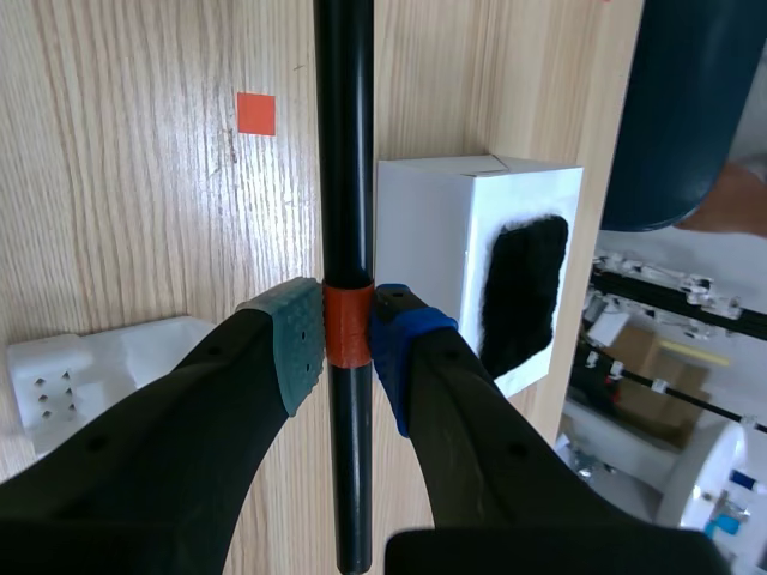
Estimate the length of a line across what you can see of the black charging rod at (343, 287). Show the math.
True size ≈ 1.1 cm
Opposite edges: (324, 287), (372, 287)
Size in pixels = 372 - 324 = 48 px
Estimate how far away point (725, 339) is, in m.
1.73
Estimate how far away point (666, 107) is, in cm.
47.6
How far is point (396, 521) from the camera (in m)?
0.41
